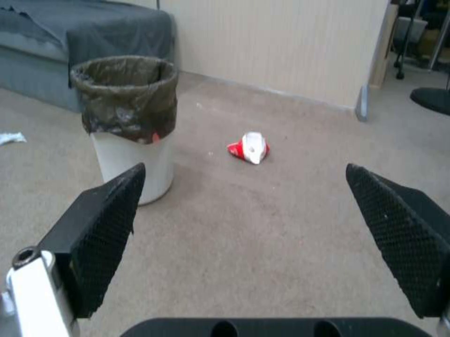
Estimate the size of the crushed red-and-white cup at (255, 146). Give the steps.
Actual size ≈ 10.9 cm
Edges: (239, 157), (265, 140)
Apparent size = √((265 − 239)² + (157 − 140)²) = 31 px
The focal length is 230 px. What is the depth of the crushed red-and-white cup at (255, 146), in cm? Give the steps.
Distance from the camera = focal length × actual size ÷ apparent size = 230 × 10.9 ÷ 31 = 80.9 cm
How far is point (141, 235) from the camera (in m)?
0.551
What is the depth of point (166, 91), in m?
0.545
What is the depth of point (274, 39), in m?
1.398
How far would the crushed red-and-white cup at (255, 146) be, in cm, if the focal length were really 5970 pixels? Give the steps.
Distance from the camera = focal length × actual size ÷ apparent size = 5970 × 10.9 ÷ 31 = 2099.1 cm
